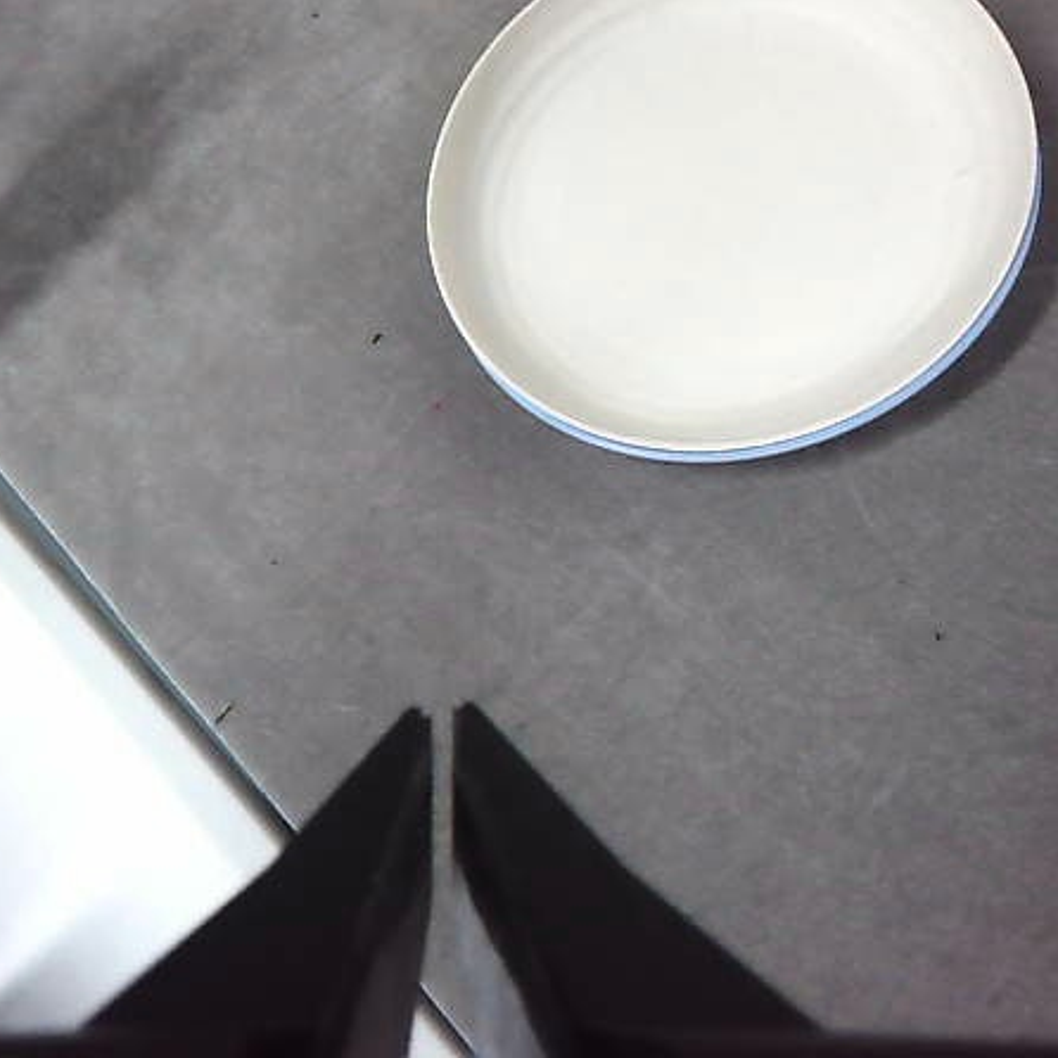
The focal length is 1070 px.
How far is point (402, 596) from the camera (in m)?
0.389
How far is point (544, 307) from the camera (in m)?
0.400
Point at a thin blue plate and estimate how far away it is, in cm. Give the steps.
Position in the image: (1016, 240)
Opposite edges: (428, 190), (1040, 190)
Size in pixels = 1040 − 428 = 612 px
Real size ≈ 20.6 cm
Distance = focal length × real size ÷ size in pixels = 1070 × 20.6 ÷ 612 = 36.0 cm
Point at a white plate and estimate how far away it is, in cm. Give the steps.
Position in the image: (738, 179)
Opposite edges: (428, 190), (1040, 190)
Size in pixels = 1040 − 428 = 612 px
Real size ≈ 20.6 cm
Distance = focal length × real size ÷ size in pixels = 1070 × 20.6 ÷ 612 = 36.0 cm
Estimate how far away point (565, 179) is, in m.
0.419
